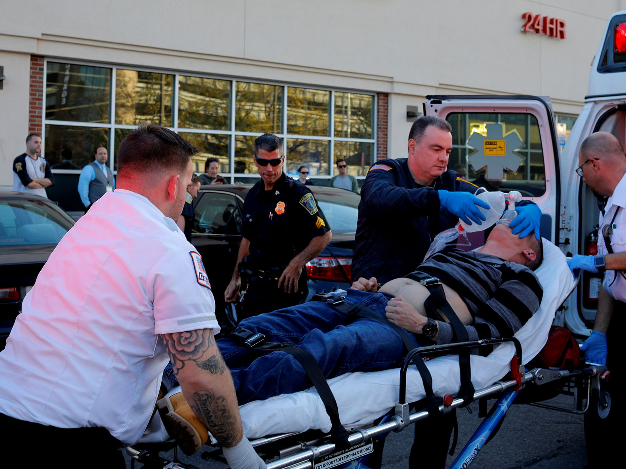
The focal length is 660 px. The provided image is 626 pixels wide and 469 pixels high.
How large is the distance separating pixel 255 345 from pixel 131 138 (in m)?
0.98

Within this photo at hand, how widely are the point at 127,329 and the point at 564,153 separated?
3441mm

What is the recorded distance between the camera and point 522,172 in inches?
180

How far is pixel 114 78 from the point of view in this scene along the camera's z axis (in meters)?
12.4

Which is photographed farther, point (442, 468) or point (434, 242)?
point (434, 242)

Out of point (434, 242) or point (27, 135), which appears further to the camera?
point (27, 135)

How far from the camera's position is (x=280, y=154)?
4.80 metres

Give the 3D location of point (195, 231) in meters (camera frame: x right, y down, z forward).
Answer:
(-1.29, -0.04, 7.31)

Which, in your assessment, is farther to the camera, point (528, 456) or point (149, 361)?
point (528, 456)

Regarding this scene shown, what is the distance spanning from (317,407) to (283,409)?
5.5 inches

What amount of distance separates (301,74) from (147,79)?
3.24 meters

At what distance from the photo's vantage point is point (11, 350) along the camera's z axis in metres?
2.08

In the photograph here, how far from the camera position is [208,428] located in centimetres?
202

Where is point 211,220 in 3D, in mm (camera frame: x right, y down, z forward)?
(-1102, -151, 7206)

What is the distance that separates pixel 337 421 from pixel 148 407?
2.31ft

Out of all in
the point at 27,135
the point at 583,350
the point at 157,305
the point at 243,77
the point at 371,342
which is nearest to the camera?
the point at 157,305

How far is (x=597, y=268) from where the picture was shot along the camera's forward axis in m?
3.58

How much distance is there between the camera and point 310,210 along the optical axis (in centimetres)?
476

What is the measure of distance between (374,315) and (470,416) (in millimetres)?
2306

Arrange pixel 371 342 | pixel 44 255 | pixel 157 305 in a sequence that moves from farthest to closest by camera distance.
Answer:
pixel 44 255
pixel 371 342
pixel 157 305

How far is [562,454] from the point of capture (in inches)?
162

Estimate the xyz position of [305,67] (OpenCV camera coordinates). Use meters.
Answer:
(-0.15, -3.54, 13.98)

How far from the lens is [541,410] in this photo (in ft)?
16.5
